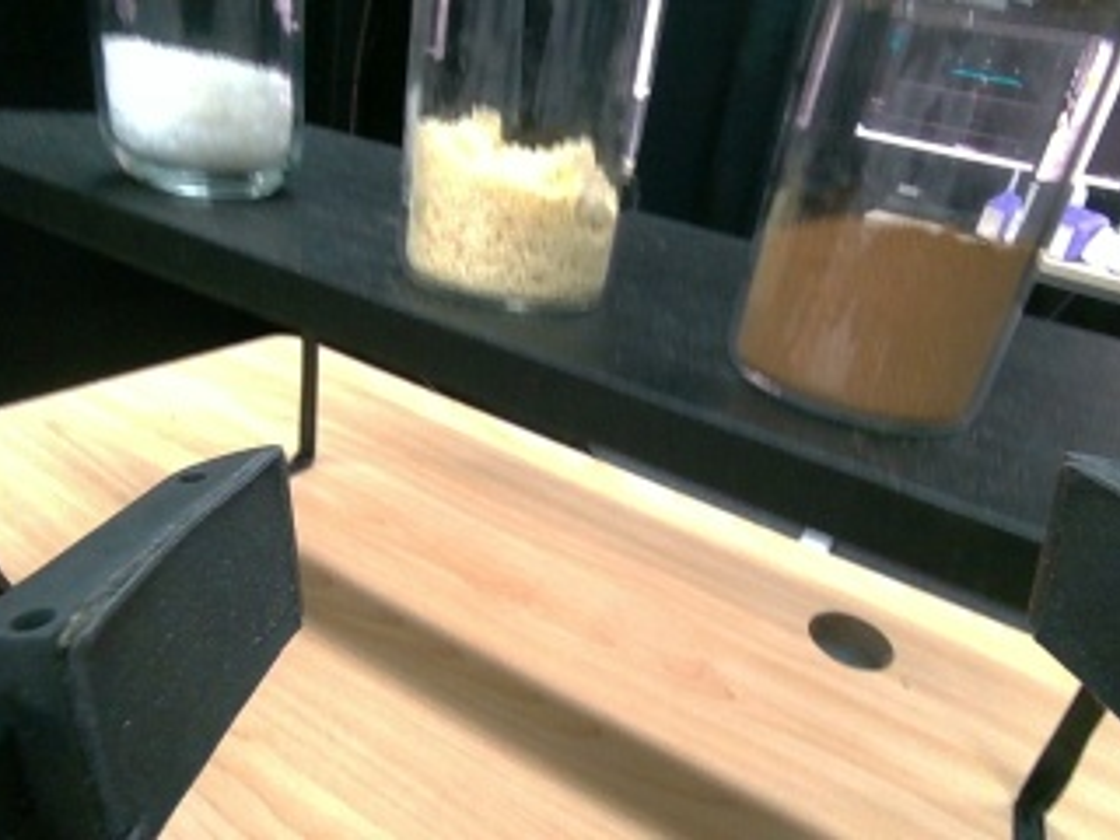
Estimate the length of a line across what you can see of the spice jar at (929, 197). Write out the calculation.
True size ≈ 5.3 cm
Edge pixels: (780, 161), (1052, 227)
Size in pixels = √((1052 − 780)² + (227 − 161)²) = 280 px
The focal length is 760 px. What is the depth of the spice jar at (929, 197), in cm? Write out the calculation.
Distance = focal length × true size / size in pixels = 760 × 5.3 / 280 = 14.4 cm
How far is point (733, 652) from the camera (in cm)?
41.6
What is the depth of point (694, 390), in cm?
16.0
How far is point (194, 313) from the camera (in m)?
1.355
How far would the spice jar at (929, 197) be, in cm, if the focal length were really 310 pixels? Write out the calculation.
Distance = focal length × true size / size in pixels = 310 × 5.3 / 280 = 5.9 cm
